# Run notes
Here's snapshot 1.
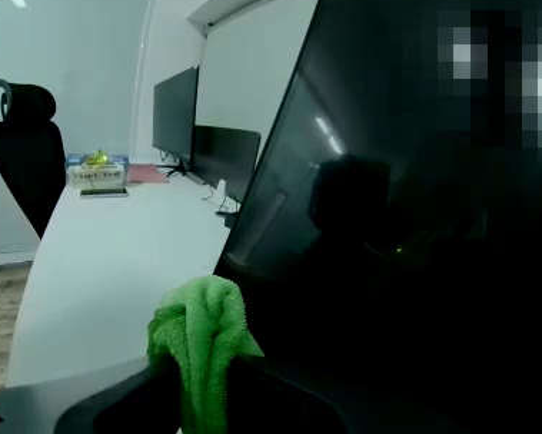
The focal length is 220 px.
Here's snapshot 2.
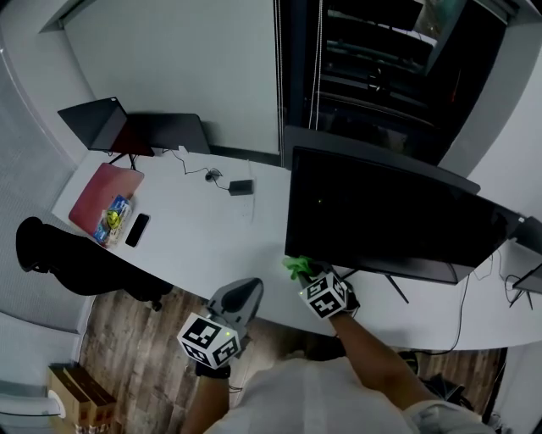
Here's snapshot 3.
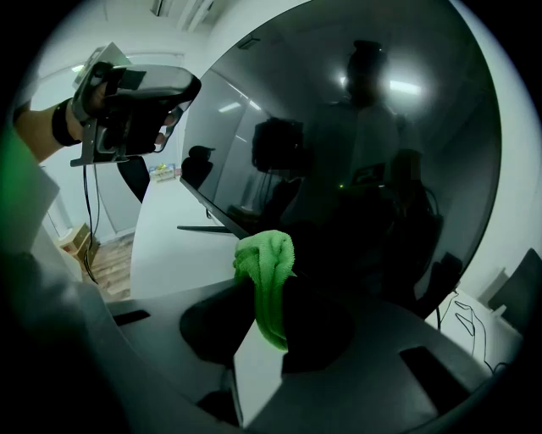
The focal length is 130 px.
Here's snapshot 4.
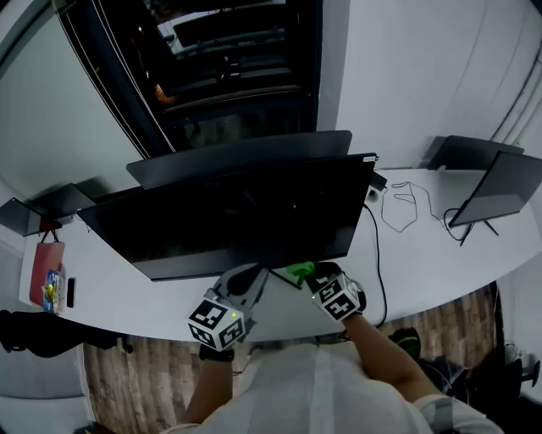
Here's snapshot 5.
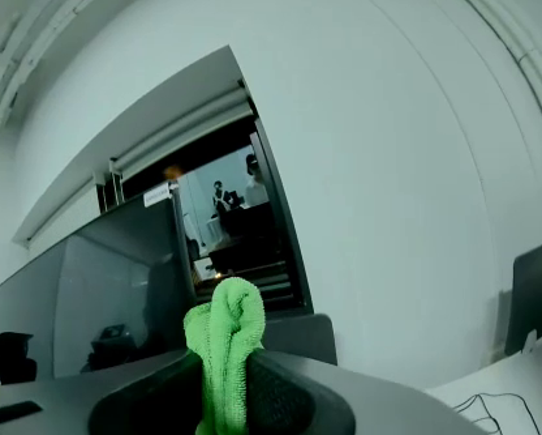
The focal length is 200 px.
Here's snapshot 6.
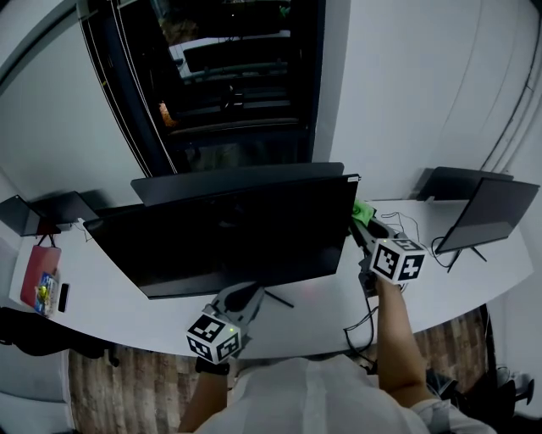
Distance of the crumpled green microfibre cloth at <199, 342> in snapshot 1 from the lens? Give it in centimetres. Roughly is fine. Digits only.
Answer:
8
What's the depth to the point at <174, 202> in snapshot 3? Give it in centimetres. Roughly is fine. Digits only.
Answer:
51
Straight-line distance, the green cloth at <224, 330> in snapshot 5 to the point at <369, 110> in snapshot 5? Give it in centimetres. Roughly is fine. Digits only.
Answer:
55
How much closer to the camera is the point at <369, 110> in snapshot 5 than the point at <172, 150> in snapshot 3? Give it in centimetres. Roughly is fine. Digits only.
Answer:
91
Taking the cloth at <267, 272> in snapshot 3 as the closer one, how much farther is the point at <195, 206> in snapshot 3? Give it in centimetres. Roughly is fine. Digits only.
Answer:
40
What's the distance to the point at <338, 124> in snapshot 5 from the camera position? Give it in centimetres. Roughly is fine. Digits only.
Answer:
46
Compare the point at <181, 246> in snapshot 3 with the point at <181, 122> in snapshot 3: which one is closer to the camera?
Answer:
point at <181, 246> in snapshot 3
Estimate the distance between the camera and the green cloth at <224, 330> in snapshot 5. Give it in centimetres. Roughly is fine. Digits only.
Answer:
8
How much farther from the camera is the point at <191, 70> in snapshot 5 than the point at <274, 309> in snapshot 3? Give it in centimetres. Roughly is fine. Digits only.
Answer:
48
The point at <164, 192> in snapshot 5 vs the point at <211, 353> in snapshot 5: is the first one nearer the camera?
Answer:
nope
